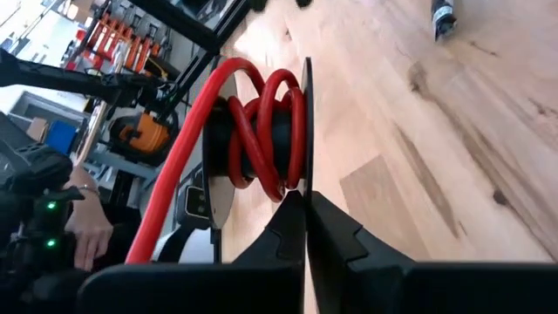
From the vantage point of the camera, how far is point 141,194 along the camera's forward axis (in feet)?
10.55

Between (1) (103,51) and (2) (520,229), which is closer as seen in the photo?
(2) (520,229)

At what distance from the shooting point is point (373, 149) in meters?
0.23

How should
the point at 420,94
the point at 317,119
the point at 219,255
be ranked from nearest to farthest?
the point at 420,94 < the point at 317,119 < the point at 219,255

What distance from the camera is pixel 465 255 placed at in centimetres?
16.1

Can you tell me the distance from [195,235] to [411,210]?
32.0 cm

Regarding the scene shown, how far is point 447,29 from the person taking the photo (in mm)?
211

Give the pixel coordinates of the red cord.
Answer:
(158,208)

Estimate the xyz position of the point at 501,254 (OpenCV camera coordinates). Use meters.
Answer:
(0.119, 0.053, 0.149)

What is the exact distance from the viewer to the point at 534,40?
175 mm

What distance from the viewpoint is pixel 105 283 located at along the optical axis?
34 mm

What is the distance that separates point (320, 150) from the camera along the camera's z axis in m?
0.28

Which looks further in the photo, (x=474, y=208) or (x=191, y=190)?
(x=191, y=190)

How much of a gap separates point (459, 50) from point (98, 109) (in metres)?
3.26

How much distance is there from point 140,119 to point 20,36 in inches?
102.67

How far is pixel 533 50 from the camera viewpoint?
0.568ft

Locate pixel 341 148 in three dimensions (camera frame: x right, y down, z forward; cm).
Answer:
(5.9, -0.6, 26.3)

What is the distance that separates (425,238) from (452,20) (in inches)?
6.14
